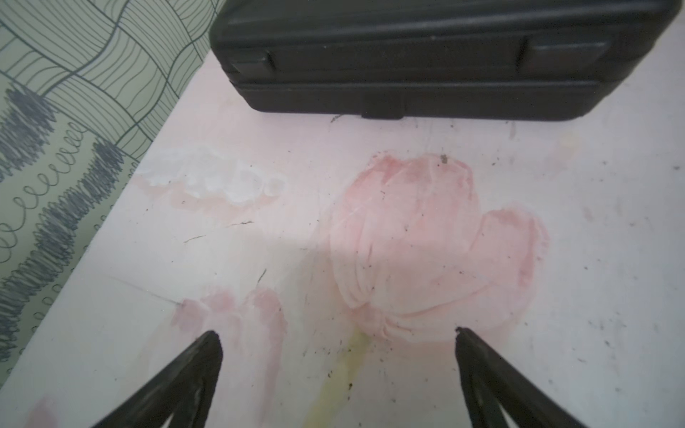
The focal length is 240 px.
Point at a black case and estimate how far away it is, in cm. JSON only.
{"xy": [408, 55], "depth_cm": 12.5}
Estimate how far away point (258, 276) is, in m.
0.15
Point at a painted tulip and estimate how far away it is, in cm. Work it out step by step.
Pixel: (426, 241)
Edges: (369, 335), (476, 194)
Size in the image = √((476 - 369)² + (335 - 194)²) = 177 px
Real size ≈ 9.4 cm
Depth = focal length × real size / size in the image = 240 × 9.4 / 177 = 12.7 cm
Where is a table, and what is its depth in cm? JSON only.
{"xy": [593, 259], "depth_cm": 11.4}
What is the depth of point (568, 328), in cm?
10.6
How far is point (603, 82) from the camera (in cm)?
11.2
